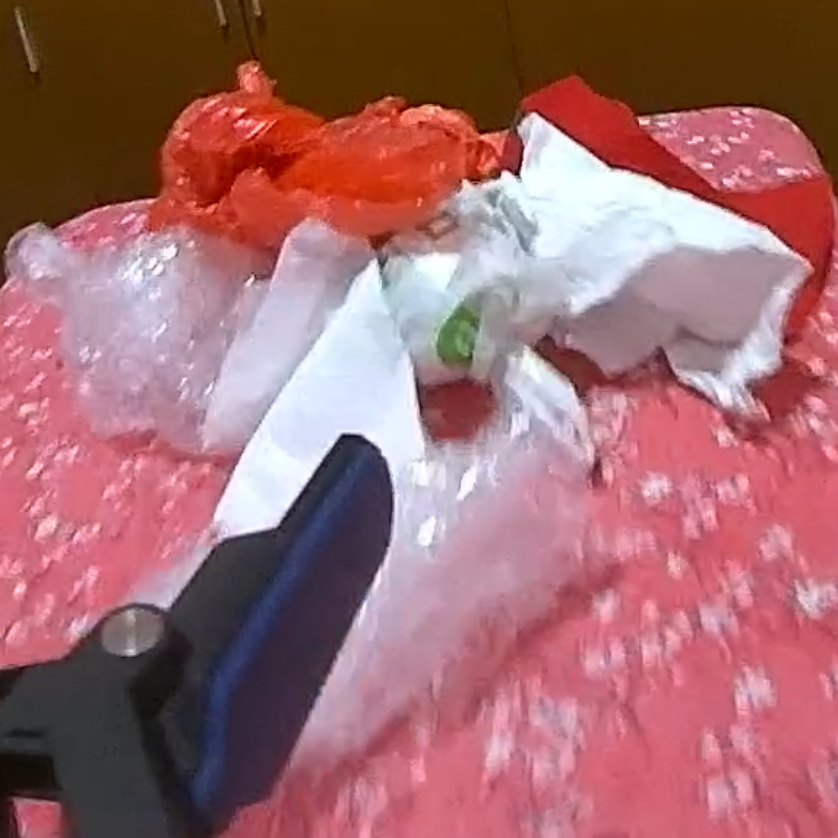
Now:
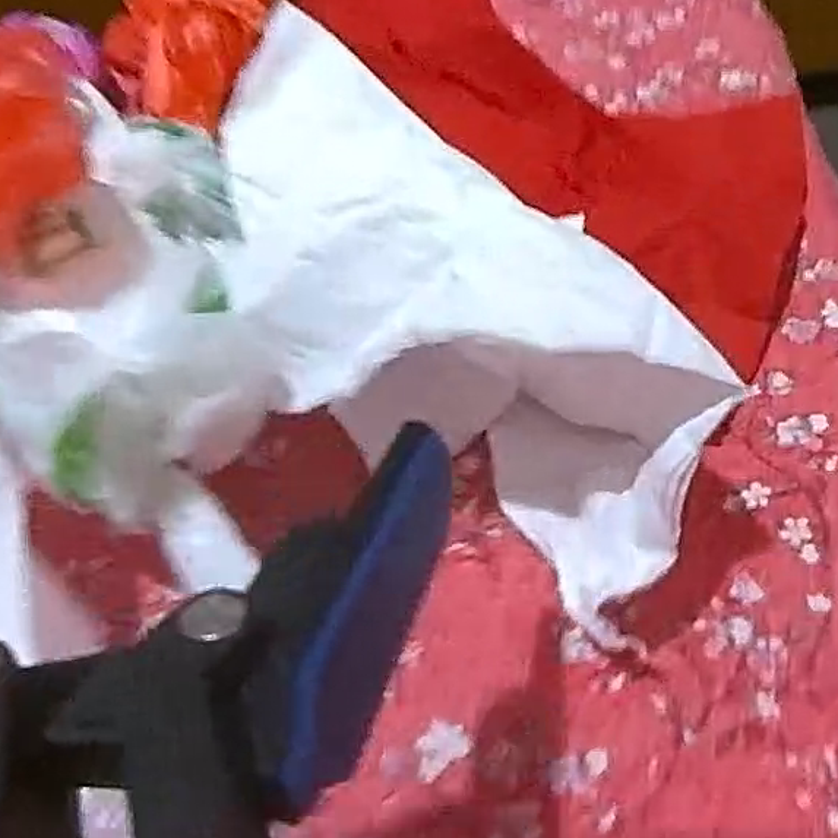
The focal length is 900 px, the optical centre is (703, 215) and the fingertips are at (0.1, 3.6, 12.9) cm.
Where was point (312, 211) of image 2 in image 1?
[585, 209]
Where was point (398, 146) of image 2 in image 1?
[623, 181]
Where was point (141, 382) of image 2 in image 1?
[510, 281]
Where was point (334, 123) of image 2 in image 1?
[581, 173]
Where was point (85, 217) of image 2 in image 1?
[451, 212]
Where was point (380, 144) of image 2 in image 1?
[612, 180]
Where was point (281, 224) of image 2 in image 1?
[567, 216]
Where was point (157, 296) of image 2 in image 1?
[504, 247]
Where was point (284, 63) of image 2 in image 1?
[541, 143]
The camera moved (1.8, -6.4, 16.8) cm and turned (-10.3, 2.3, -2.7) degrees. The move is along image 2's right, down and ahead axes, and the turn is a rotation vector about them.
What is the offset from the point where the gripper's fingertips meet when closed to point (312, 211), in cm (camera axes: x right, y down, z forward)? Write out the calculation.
Match in image 1: (585, 209)
Lens distortion: too large to triangulate
Depth by eye ≈ 16.2 cm
Right of the camera ≈ -7.6 cm
Down from the camera ≈ -0.1 cm
Offset = (right, down, depth) - fingertips = (-7.6, -0.1, 16.2) - (0.1, 3.6, 12.9) = (-7.7, -3.7, 3.3) cm
Would the fingertips close on that exact spot? no
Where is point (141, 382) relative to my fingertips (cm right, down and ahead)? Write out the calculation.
Match in image 1: (510, 281)
Lens distortion: too large to triangulate
Depth by eye ≈ 13.5 cm
Right of the camera ≈ -10.0 cm
Down from the camera ≈ 3.0 cm
Offset = (right, down, depth) - fingertips = (-10.0, 3.0, 13.5) - (0.1, 3.6, 12.9) = (-10.1, -0.6, 0.6) cm
Would the fingertips close on that exact spot? no
